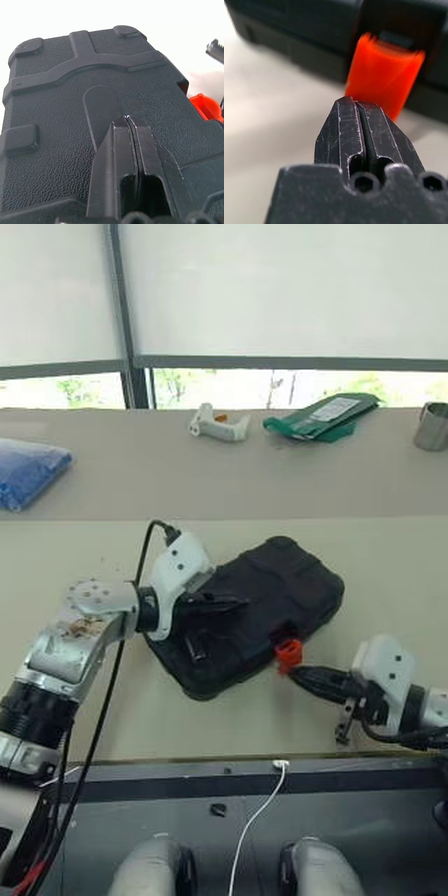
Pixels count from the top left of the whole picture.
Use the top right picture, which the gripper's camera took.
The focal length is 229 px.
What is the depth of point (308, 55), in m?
0.132
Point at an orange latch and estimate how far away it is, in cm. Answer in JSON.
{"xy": [384, 74], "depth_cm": 8.7}
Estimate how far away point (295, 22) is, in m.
0.117
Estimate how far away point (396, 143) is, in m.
0.065
